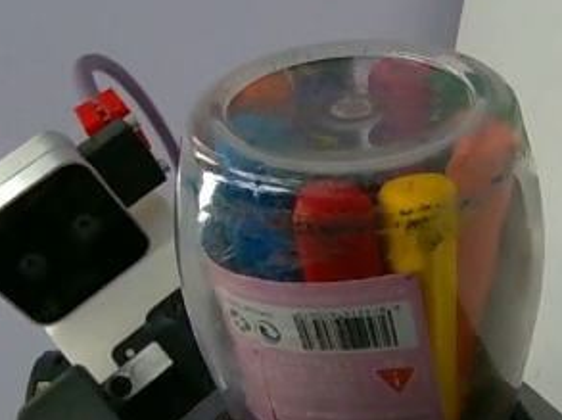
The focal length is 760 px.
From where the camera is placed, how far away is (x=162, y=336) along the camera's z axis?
221mm

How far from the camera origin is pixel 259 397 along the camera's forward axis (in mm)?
98

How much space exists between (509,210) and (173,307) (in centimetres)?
15.2

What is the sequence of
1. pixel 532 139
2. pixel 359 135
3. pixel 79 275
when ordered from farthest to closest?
pixel 532 139 > pixel 79 275 > pixel 359 135

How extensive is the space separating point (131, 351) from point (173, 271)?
2.8 cm

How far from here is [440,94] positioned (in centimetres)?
9.5

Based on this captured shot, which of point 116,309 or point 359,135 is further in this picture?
point 116,309

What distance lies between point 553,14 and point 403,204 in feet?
2.199

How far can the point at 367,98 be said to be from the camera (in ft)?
0.317

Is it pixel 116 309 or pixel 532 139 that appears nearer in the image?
pixel 116 309

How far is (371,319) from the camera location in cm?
8.5

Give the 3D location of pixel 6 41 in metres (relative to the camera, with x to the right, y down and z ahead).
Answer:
(-0.259, -0.160, 0.776)

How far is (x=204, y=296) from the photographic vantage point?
0.309ft

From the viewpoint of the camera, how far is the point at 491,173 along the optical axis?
3.28 inches

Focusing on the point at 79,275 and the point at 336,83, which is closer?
the point at 336,83

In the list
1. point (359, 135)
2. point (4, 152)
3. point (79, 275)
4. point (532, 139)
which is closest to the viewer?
point (359, 135)

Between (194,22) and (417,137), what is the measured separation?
76.9 centimetres

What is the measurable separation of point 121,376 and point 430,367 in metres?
0.148

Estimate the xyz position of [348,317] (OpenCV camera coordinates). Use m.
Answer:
(0.008, 0.012, 0.085)

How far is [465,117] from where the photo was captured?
0.089 meters

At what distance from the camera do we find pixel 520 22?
0.731m

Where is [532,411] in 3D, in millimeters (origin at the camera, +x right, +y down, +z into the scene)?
(38, 30, 108)
